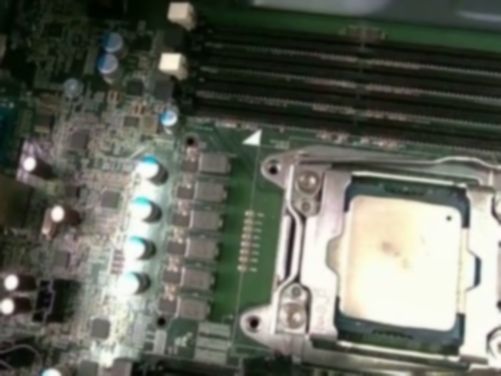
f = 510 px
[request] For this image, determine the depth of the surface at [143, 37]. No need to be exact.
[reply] 8 in
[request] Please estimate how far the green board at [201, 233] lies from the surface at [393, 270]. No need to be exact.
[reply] 3 in
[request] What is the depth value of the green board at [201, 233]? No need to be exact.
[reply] 7 in
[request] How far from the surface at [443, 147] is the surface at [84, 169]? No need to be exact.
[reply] 5 in
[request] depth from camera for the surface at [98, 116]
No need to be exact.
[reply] 8 in
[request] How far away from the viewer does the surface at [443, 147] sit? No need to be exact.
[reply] 7 in
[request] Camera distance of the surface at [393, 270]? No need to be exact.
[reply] 7 in
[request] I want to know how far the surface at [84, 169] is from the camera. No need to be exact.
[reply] 8 in
